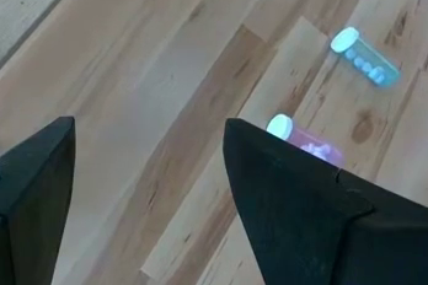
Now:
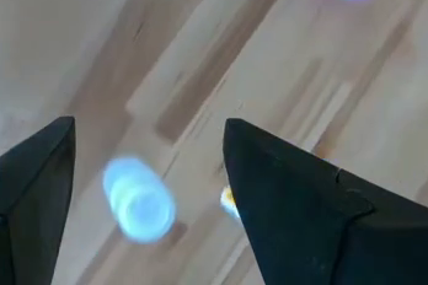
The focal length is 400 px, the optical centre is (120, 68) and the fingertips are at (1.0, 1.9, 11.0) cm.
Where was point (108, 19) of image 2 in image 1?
[128, 188]
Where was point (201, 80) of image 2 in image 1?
[205, 241]
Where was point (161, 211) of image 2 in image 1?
out of view
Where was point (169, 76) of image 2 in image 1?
[178, 239]
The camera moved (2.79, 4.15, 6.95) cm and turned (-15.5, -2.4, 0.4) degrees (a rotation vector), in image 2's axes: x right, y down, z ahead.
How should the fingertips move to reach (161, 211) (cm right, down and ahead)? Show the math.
Same point in image 1: out of view, so can't triangulate
Estimated depth ≈ 21.3 cm
Right of the camera = (x − centre x) × depth ÷ focal length = (161 − 120) × 21.3 ÷ 400 = 2.2 cm
Down from the camera = (y − centre y) × depth ÷ focal length = (211 − 68) × 21.3 ÷ 400 = 7.6 cm
From the fingertips = (right, down, depth) − fingertips = (2.2, 7.6, 21.3) − (1.0, 1.9, 11.0) = (1.2, 5.7, 10.3) cm
Between the fingers? no
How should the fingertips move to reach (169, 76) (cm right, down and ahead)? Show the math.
Same point in image 1: (178, 239)
Lens distortion: small
Corrected for the turn = (178, 239) rotated by (15.5, 2.4, -0.4) degrees = (191, 122)
Disparity in y = 122 − 76 = 46 px
Pixels from centre = 122 − 68 = 54 px
Depth = (focal length × move down − pixels from centre × move ahead) ÷ disparity = (400 × 4.15 − 54 × 6.95) ÷ 46 = (1660 − 375.3) ÷ 46 = 1284.7 ÷ 46 = 27.9 cm
Right of the camera = (x − centre x) × depth ÷ focal length = (169 − 120) × 27.9 ÷ 400 = 3.4 cm
Down from the camera = (y − centre y) × depth ÷ focal length = (76 − 68) × 27.9 ÷ 400 = 0.6 cm
From the fingertips = (right, down, depth) − fingertips = (3.4, 0.6, 27.9) − (1.0, 1.9, 11.0) = (2.4, -1.3, 16.9) cm
Between the fingers? no
